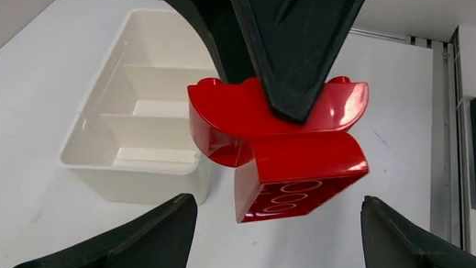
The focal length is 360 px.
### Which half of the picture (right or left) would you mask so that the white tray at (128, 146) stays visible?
Right

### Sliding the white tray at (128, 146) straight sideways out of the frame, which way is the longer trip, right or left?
Right

